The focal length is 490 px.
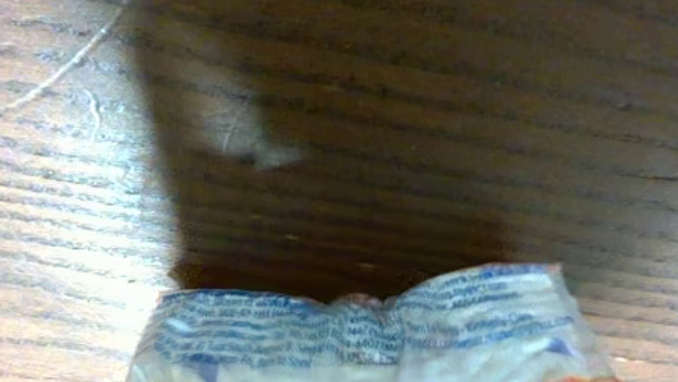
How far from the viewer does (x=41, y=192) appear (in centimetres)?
7.4

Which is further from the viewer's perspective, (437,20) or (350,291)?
(350,291)

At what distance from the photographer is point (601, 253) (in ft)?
0.272

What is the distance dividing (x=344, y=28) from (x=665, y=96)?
4.5 cm

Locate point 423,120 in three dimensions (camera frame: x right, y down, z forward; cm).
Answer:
(1.2, -1.0, 6.9)

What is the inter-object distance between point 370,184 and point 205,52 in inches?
1.16

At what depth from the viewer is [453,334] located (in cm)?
6.8

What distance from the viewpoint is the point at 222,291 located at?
0.262 ft

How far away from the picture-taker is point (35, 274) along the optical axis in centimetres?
8.4

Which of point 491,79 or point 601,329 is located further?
point 601,329

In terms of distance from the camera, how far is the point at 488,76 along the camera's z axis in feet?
0.213

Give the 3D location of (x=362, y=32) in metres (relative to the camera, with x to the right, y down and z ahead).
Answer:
(0.003, -0.020, 0.062)

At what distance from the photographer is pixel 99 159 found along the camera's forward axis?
0.234 feet

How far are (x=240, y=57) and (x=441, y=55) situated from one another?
26 mm

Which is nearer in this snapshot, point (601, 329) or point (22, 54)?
point (22, 54)

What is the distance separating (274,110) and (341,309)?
1.27 inches

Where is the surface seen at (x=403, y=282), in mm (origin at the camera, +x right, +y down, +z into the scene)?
(11, 16, 86)

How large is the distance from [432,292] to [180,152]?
0.142ft

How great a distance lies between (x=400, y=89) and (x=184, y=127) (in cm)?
3.0

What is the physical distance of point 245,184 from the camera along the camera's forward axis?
0.244ft

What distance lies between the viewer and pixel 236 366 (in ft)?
0.211
